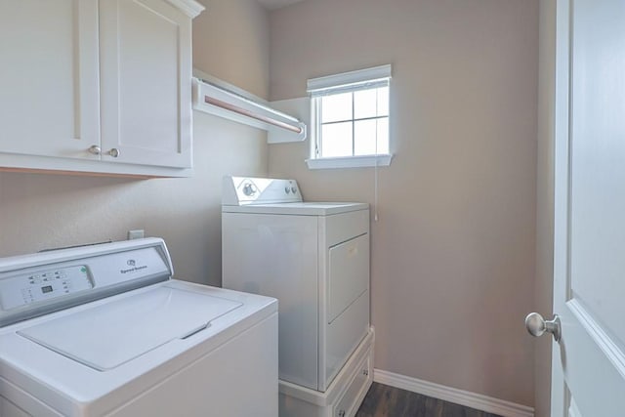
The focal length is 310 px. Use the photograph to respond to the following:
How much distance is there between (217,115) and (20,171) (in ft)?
3.50

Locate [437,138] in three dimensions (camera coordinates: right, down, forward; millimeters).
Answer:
(801, -449, 1991)

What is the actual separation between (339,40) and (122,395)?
235cm

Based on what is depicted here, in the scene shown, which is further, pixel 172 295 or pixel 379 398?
pixel 379 398

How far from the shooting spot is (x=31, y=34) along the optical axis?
2.92ft

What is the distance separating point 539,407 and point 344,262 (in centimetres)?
126

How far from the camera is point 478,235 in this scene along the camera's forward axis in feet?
6.26

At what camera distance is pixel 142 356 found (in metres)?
0.78

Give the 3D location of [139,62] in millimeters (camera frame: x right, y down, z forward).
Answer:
(-661, -555, 1188)

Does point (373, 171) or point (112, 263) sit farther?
point (373, 171)

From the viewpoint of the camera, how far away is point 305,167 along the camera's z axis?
2.40 m

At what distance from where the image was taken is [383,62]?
2.13 m

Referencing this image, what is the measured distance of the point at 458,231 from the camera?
196 cm

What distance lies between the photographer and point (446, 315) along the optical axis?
1999 millimetres

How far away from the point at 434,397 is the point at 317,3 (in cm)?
287

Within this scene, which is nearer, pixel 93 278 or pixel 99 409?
pixel 99 409

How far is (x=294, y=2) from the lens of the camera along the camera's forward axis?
2389 millimetres

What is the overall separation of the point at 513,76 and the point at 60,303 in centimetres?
238

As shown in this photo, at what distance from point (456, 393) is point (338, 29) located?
2583 millimetres

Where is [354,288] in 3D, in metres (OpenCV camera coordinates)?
(0.25, 0.48, 1.88)

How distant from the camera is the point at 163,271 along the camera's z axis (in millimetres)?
1408

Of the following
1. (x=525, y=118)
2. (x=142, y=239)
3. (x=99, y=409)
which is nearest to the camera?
(x=99, y=409)

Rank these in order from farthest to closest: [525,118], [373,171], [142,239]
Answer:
[373,171], [525,118], [142,239]
